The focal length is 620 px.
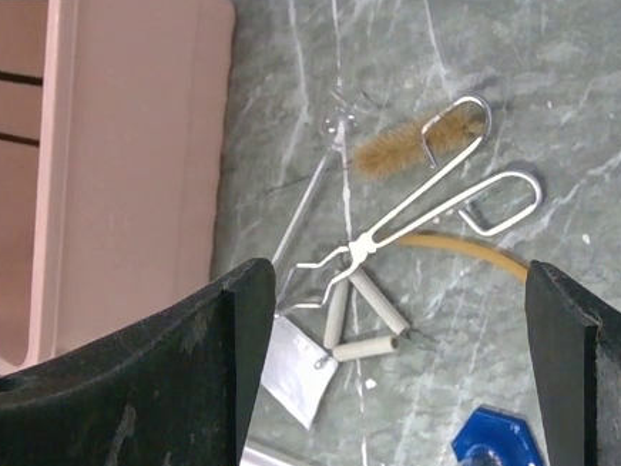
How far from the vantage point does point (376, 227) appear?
390mm

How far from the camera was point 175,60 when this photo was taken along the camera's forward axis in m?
0.44

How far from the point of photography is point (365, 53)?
39.9cm

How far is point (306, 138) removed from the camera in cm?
44.0

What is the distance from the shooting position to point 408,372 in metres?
0.39

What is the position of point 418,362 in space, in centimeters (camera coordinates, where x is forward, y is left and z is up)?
(38.8, -6.8, -8.2)

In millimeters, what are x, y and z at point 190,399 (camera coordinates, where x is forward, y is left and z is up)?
(108, 19, -27)

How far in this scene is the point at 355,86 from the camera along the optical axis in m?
0.41

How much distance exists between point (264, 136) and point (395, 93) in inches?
4.76

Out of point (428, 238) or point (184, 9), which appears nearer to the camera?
point (428, 238)

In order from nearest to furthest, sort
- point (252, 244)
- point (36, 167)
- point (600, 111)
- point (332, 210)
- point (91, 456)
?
point (91, 456), point (600, 111), point (332, 210), point (252, 244), point (36, 167)

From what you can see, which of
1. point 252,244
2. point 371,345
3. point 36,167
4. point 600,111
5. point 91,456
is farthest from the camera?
point 36,167

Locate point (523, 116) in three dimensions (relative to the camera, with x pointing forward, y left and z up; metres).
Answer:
(0.327, -0.118, 0.065)

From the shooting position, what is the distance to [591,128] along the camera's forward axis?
0.989 feet

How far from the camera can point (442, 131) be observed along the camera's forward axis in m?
0.34

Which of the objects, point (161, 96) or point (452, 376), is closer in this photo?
point (452, 376)

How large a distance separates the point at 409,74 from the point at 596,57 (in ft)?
0.39

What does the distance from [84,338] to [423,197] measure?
0.23 metres

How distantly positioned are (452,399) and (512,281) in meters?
0.09

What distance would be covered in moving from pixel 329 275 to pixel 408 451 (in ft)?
0.41

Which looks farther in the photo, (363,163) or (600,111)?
(363,163)

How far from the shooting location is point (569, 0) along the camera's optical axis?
0.998 ft

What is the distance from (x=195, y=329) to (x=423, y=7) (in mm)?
311
